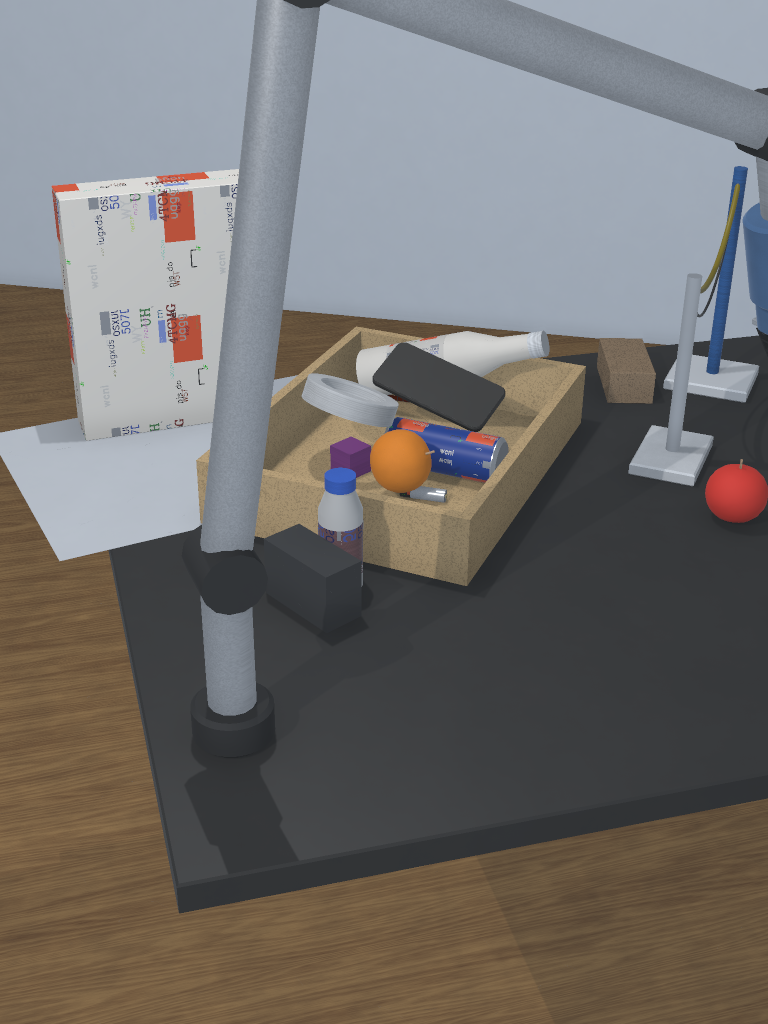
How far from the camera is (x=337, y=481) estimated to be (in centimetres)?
126.6

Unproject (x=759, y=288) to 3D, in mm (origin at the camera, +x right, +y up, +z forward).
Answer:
(311, 185, 1124)

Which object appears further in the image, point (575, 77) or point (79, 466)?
point (79, 466)

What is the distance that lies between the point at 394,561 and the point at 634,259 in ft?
8.68

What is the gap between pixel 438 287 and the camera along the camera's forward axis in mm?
3962

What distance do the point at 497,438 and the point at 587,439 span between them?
17.2cm

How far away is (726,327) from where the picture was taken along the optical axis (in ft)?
12.57

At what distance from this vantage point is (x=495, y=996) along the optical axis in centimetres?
187.7

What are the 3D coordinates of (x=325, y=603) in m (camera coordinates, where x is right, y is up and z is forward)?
(-0.054, -0.084, 1.246)

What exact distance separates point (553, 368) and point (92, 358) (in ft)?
1.77

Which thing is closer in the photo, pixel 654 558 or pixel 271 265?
pixel 271 265

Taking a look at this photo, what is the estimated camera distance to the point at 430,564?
4.393ft

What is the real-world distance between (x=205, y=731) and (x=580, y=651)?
1.174 feet

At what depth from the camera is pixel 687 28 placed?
3.47 metres

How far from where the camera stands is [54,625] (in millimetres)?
2645

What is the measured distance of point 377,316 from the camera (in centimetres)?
404.9

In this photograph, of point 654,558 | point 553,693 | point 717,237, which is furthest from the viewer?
point 717,237
